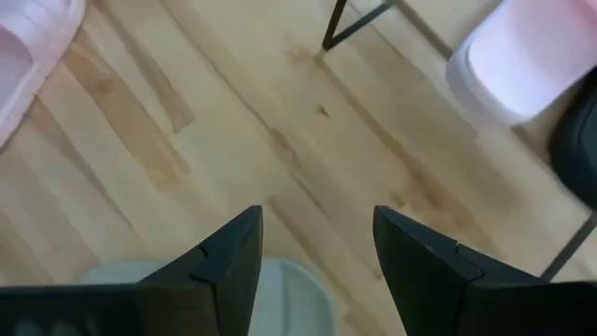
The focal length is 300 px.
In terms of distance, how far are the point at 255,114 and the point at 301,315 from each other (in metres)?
0.236

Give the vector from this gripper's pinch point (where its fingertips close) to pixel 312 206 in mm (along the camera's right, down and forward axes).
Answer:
(9, 28, 251)

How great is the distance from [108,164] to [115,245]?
0.092 metres

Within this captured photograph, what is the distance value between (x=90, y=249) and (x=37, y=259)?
5.1cm

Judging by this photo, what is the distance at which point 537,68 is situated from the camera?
22.8cm

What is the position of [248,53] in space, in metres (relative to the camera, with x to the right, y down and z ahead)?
(-0.063, -0.149, 0.395)

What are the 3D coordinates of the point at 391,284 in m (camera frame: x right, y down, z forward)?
(0.029, 0.036, 0.093)

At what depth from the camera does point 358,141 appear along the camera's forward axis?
0.386 meters

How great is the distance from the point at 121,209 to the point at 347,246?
0.847 ft

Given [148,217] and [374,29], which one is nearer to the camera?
[148,217]

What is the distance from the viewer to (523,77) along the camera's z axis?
8.87 inches

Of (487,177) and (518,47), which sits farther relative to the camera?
(487,177)

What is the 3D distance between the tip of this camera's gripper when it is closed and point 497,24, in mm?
226

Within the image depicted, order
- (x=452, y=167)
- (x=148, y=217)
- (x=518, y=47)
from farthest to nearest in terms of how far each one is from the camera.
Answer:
(x=452, y=167) → (x=148, y=217) → (x=518, y=47)

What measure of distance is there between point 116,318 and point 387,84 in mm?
422

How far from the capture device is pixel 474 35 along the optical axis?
0.228 meters

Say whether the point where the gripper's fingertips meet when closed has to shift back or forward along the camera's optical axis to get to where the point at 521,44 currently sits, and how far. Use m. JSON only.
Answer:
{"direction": "forward", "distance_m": 0.119}

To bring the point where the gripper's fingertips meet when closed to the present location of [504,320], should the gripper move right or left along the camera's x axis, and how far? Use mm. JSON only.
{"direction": "right", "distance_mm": 25}

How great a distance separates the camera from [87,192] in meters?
0.335

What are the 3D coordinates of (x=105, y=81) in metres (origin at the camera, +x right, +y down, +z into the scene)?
(-0.231, -0.104, 0.365)

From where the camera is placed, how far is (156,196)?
34.2 cm

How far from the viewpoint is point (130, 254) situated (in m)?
0.325

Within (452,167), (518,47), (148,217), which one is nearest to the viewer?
(518,47)

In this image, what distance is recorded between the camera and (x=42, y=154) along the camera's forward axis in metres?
0.339

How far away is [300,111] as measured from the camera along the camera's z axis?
0.386 m

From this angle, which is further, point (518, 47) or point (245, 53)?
point (245, 53)

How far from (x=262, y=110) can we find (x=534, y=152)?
1.222 ft
